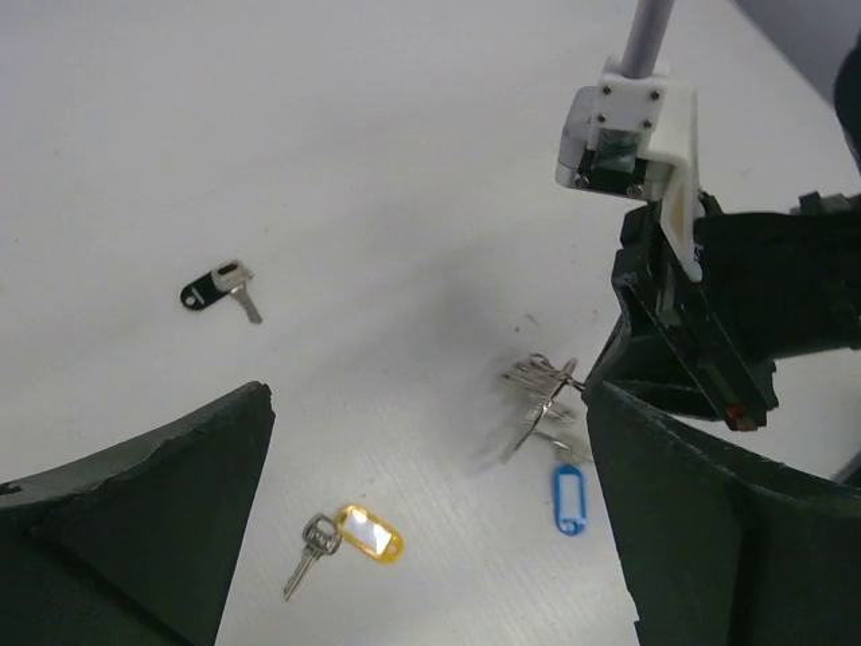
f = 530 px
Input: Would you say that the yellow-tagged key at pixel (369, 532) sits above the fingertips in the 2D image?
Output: no
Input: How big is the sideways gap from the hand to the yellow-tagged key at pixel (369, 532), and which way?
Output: left: 4.1 centimetres
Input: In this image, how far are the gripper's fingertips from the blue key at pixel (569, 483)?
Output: 26.9 centimetres
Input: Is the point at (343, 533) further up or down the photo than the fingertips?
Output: down
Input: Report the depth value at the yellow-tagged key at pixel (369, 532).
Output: 34.3 centimetres
